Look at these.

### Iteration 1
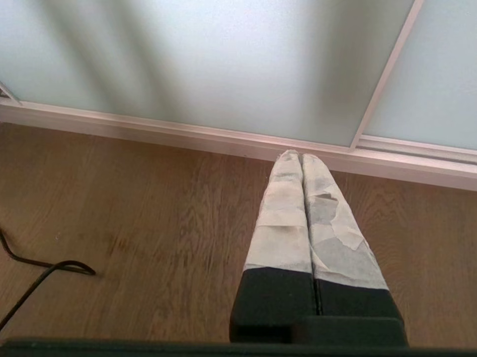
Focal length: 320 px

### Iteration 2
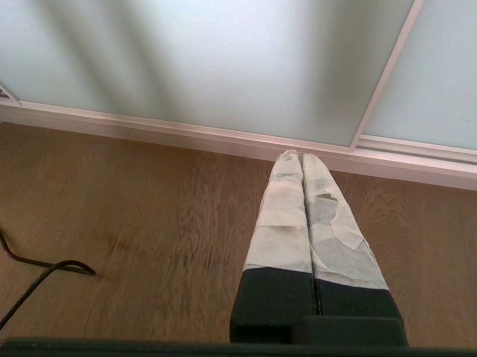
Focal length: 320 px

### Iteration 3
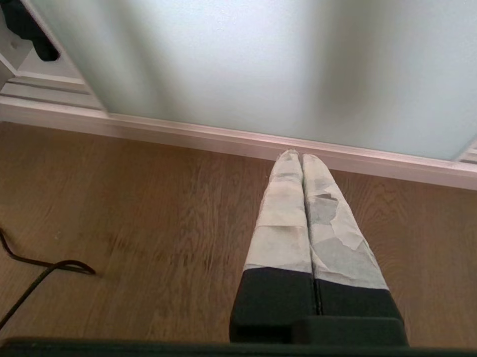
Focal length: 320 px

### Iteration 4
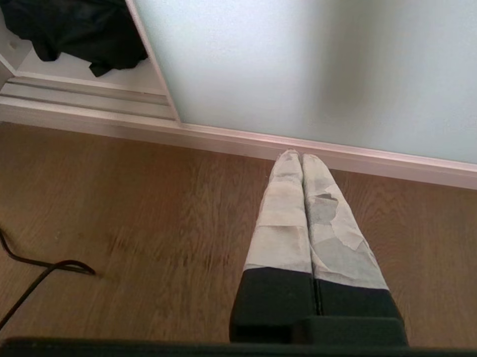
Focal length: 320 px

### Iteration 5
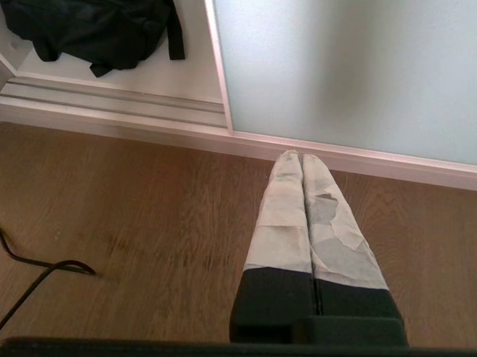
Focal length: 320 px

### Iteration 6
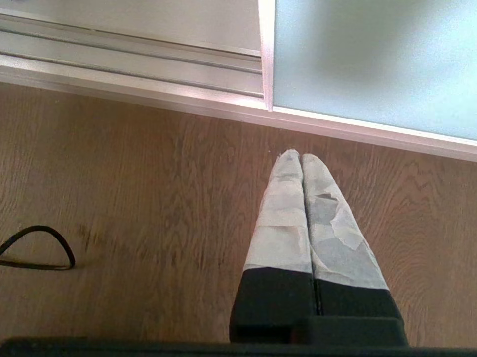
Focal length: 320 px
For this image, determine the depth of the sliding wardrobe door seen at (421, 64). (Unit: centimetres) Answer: 34.0 cm
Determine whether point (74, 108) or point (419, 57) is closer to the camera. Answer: point (419, 57)
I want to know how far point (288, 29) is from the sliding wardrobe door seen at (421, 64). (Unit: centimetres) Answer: 15.7 cm
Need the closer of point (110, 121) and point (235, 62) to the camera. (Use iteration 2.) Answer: point (235, 62)
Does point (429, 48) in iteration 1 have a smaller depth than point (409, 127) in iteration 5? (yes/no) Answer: yes
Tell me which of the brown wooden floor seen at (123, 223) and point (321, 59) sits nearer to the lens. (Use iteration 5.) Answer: point (321, 59)
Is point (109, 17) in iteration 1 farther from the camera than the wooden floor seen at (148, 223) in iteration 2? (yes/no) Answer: no
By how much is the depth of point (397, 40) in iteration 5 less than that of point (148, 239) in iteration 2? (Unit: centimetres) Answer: 26.8 cm
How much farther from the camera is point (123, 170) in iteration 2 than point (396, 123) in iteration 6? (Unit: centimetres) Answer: 29.2 cm
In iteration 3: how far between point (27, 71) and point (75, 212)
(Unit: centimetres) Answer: 39.8 cm
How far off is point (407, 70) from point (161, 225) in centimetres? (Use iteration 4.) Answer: 56.9 cm
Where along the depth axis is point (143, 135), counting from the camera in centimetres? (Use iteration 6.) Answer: 61.5 cm
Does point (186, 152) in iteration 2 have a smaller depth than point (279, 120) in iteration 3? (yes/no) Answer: no
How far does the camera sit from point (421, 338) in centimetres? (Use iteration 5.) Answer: 57.7 cm
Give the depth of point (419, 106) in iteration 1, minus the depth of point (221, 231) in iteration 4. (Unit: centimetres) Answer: -15.2 cm
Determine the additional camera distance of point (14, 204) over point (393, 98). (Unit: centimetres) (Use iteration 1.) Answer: 22.7 cm
